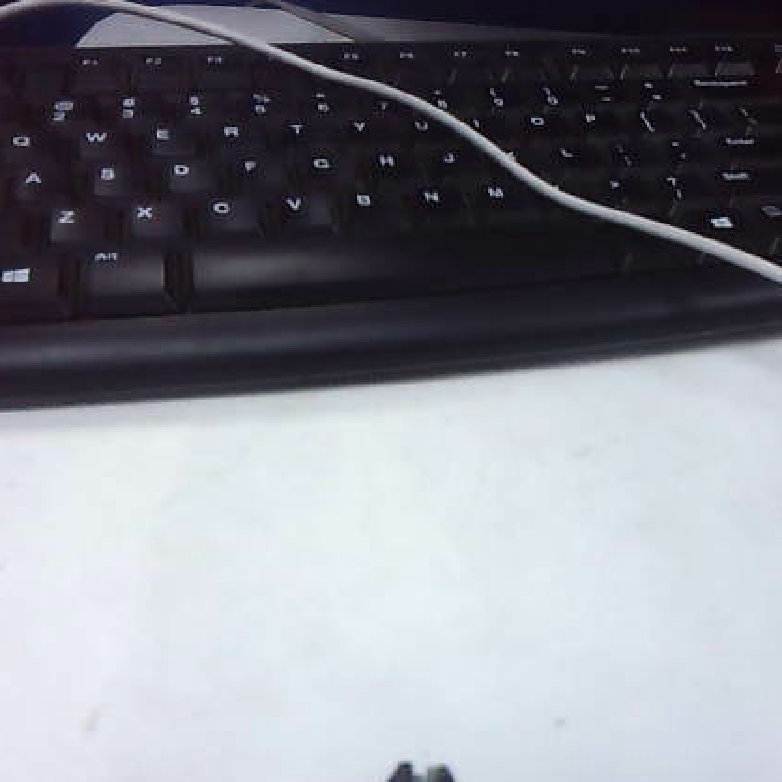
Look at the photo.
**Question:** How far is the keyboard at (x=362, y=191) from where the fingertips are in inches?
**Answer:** About 7.1 inches from the keyboard at (x=362, y=191).

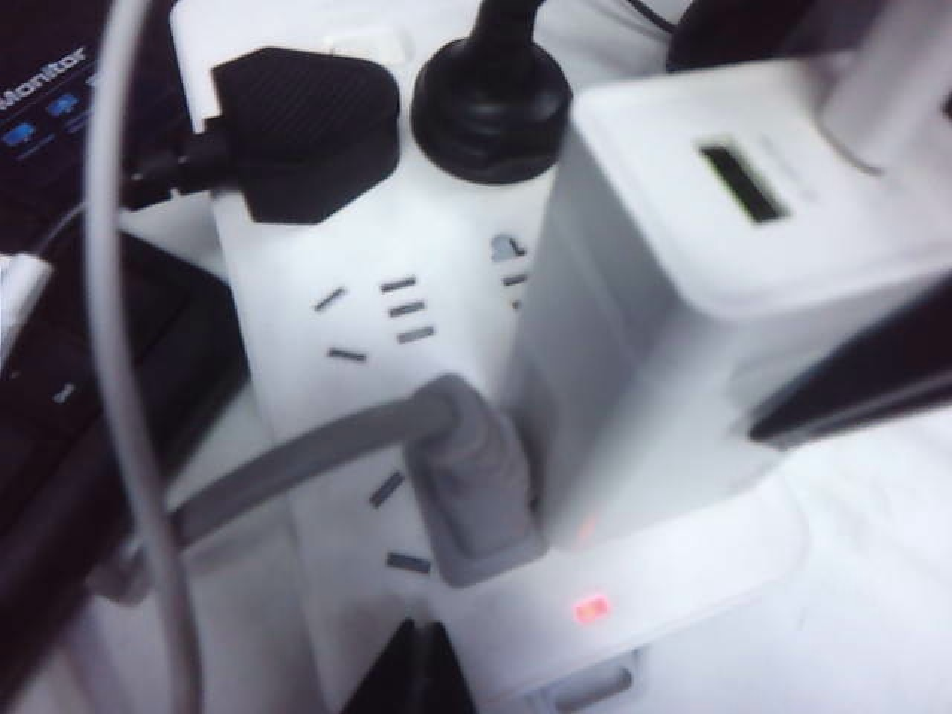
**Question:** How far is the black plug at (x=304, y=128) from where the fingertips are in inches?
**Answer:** About 3.9 inches from the black plug at (x=304, y=128).

